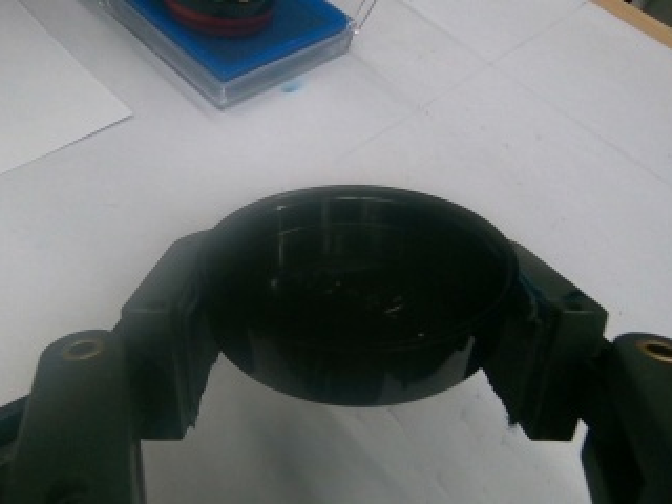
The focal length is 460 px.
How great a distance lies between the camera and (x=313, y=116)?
8.12 inches

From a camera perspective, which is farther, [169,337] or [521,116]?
[521,116]

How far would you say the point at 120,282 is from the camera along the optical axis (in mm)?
141

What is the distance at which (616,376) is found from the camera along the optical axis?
0.220 feet

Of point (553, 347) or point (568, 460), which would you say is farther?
point (568, 460)

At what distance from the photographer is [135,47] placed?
203 millimetres

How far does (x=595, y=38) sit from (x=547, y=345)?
1.050 ft

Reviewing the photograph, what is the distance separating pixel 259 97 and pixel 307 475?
0.513 feet

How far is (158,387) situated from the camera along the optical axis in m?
0.07

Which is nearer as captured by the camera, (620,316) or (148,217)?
(148,217)

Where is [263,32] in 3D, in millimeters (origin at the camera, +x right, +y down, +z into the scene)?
(-34, -101, 208)

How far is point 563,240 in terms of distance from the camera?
20.1cm

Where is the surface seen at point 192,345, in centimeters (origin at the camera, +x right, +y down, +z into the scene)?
(-2.5, 1.6, 7.7)

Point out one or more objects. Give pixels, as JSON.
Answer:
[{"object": "round black cap", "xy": [355, 305]}]

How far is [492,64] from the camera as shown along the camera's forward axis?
268mm

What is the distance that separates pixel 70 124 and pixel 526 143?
207 millimetres

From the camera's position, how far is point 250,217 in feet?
0.34

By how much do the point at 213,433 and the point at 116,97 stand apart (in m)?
0.14
